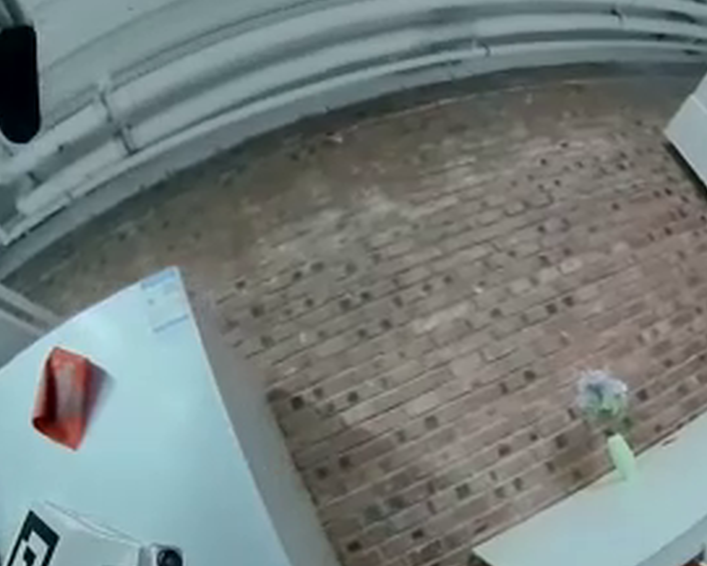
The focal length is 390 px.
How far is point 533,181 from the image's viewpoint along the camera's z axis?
1.713m

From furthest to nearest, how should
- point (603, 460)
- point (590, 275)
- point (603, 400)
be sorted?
point (590, 275) > point (603, 460) > point (603, 400)

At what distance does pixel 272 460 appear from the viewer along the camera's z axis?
797 mm

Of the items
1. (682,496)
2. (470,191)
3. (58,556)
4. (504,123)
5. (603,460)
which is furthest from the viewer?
(504,123)

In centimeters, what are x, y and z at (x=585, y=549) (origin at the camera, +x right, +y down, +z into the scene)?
(49.3, 51.5, 60.4)

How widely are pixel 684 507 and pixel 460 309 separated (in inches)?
37.89

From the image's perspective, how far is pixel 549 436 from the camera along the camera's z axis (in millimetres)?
1166

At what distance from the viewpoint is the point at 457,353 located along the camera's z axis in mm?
1326

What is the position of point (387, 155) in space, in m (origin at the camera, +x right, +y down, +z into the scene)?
(0.144, -0.564, 1.795)

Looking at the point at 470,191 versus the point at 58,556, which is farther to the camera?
the point at 470,191

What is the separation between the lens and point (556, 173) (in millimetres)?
1743

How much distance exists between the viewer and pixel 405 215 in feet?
5.322

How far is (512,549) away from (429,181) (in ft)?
4.683

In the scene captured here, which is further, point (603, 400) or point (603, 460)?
point (603, 460)

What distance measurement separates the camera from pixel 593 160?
5.903 ft

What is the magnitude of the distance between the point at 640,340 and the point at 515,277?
0.560 meters

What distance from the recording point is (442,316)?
1.396m

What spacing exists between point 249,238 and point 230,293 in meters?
0.248

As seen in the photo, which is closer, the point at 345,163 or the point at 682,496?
the point at 682,496

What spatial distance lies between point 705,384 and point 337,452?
4.930ft

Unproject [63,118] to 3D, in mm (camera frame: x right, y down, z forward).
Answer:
(-1230, -798, 1570)

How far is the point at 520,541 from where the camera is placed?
861 millimetres

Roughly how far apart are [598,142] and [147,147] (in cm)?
206.3
